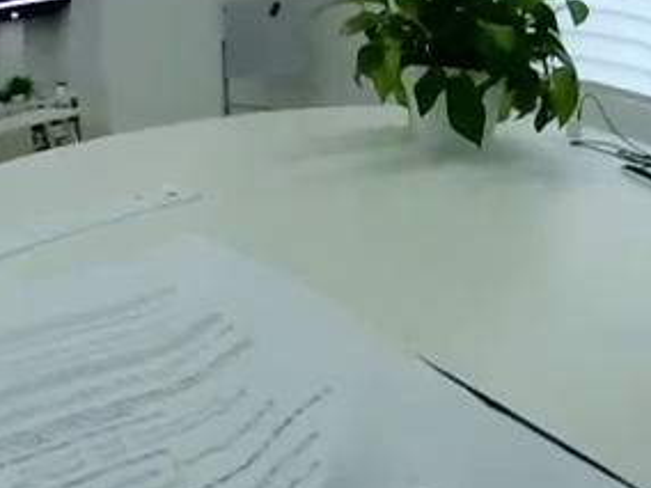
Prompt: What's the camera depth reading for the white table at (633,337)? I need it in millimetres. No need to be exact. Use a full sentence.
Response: The white table at (633,337) sits 233 millimetres from the camera.

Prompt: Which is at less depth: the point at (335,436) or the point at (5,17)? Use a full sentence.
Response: Comparing the point at (335,436) with the point at (5,17), the nearer to the camera is the point at (335,436).

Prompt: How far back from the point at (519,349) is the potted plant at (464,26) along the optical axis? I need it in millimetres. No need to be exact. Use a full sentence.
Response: Taking the point at (519,349) as the reference, the potted plant at (464,26) is farther away by 398 millimetres.

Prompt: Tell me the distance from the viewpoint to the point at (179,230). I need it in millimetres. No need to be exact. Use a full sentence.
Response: The photo places the point at (179,230) at a depth of 368 millimetres.

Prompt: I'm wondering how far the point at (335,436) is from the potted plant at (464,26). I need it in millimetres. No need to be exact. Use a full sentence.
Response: The potted plant at (464,26) and the point at (335,436) are 632 millimetres apart.

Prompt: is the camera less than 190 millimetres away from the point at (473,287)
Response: No.

